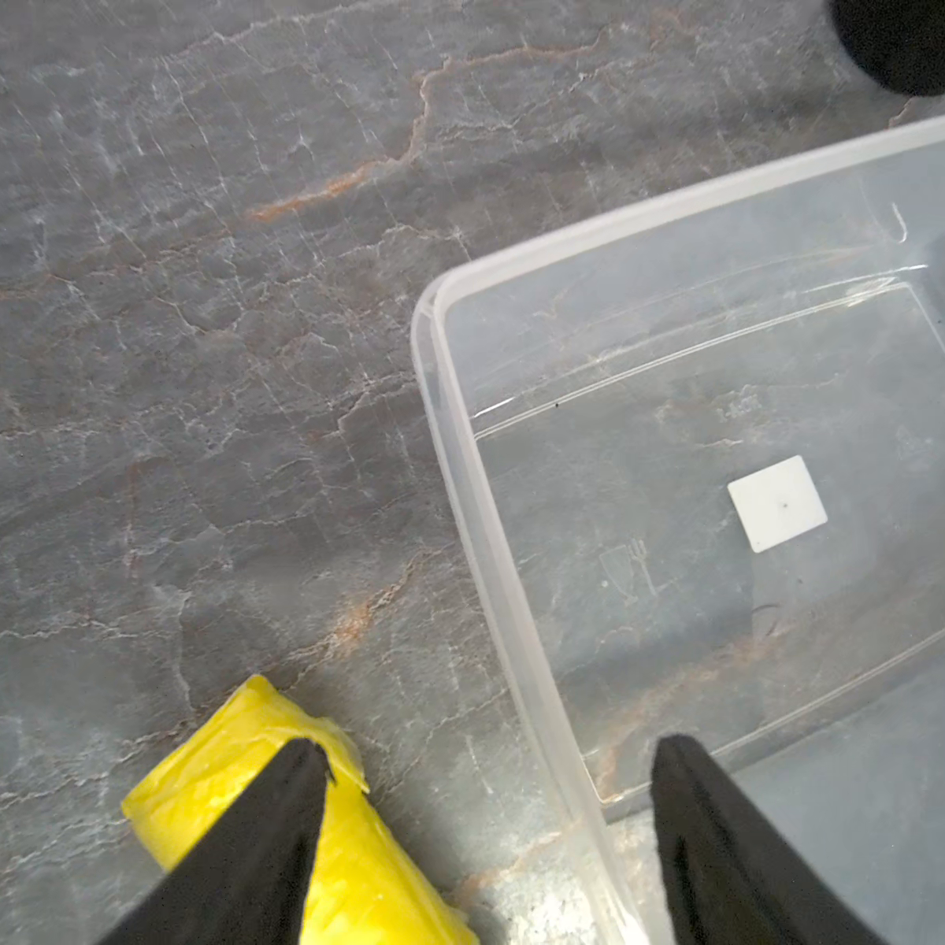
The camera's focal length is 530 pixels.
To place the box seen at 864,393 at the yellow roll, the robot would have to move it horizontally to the left in the image.
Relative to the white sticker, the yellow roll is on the left in the image.
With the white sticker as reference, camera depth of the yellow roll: closer.
